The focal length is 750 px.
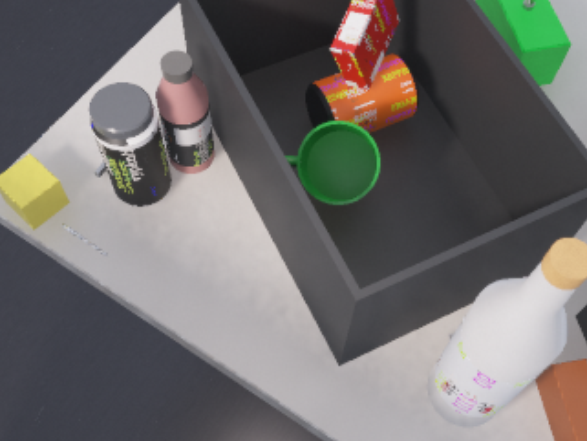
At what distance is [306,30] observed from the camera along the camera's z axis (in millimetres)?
904

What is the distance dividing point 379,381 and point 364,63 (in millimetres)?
324

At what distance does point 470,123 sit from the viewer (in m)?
0.842

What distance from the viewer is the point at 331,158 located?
81.8 centimetres

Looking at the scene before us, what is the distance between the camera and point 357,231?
0.822 meters

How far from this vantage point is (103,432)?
4.341ft

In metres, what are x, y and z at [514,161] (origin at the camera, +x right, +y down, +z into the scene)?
(0.232, -0.061, 0.786)

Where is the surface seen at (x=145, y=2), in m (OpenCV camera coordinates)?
(-0.343, -0.505, 1.806)

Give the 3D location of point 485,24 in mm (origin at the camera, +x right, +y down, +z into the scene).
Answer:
(189, -192, 747)

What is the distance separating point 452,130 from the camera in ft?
2.915

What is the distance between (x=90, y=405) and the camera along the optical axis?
134.6 cm

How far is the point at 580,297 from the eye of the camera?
79.4cm

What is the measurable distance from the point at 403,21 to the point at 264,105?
0.631ft

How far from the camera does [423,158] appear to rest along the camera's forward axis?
0.870 metres
